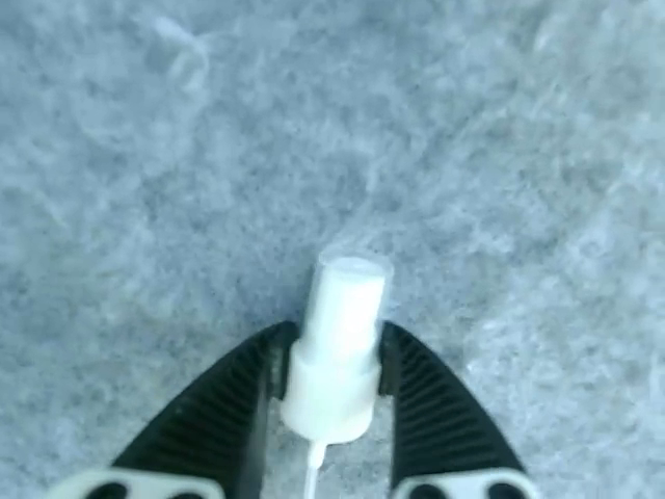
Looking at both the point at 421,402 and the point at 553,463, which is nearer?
the point at 421,402

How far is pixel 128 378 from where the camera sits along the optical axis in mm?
124

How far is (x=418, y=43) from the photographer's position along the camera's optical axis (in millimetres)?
92

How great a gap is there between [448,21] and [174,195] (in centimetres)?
6.8

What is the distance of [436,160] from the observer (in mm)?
100

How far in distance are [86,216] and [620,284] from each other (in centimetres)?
12.4

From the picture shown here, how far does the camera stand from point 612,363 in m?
0.116

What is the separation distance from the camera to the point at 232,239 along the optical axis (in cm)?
10.8

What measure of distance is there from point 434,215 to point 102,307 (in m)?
0.084

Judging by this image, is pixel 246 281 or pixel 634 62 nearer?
pixel 634 62

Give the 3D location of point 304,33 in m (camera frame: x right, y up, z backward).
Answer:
(-0.008, 0.042, -0.092)

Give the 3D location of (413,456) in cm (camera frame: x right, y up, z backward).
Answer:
(1.2, -3.6, -8.3)

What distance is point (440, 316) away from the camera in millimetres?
113

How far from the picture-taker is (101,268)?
0.112m

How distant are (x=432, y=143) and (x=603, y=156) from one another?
35 mm

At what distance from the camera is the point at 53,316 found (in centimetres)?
11.8

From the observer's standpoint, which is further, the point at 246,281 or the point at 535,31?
the point at 246,281

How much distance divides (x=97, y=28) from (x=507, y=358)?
0.117 metres

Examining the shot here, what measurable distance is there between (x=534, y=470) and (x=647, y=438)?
30 mm

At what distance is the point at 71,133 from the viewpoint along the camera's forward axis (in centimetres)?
10.1

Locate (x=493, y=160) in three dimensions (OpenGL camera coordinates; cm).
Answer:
(3.1, 1.9, -10.0)
